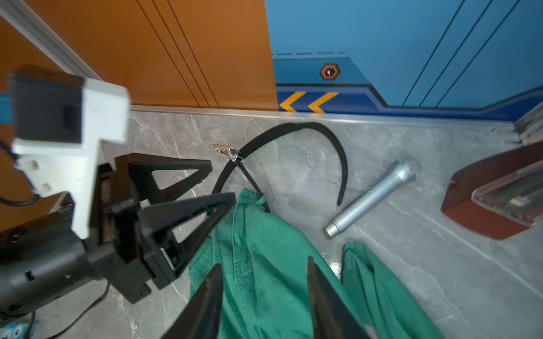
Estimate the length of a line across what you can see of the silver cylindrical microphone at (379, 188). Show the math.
True span ≈ 23.4 cm
Edges: (323, 230), (418, 160)
Span in pixels = √((418 - 323)² + (230 - 160)²) = 118 px
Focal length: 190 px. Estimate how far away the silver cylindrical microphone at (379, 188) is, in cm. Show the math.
Distance from the camera = focal length · true span / span in pixels = 190 · 23.4 / 118 = 37.7 cm
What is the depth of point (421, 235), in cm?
36.5
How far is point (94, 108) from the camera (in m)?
0.103
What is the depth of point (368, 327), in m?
0.306
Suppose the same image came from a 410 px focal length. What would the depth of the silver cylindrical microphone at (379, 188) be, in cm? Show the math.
Distance from the camera = focal length · true span / span in pixels = 410 · 23.4 / 118 = 81.3 cm
